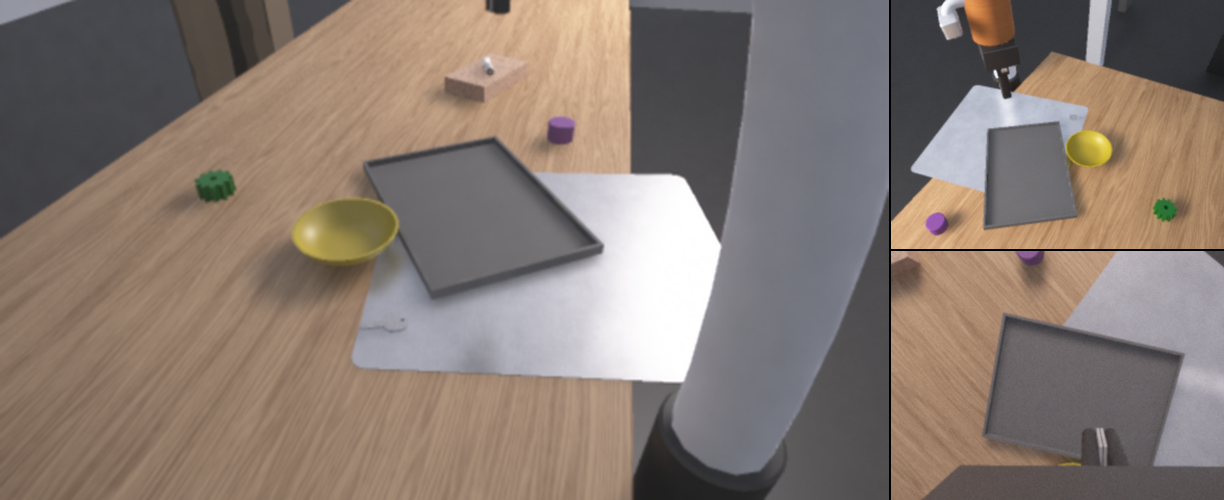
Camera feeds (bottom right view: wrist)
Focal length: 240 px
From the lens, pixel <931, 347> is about 16.3 inches away.
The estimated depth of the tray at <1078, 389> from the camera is 15.2 inches.
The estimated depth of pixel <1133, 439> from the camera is 15.0 inches.
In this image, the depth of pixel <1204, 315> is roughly 13.8 inches.
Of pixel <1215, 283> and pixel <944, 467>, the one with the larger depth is pixel <944, 467>.
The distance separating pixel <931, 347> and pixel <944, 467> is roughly 8.1 inches.
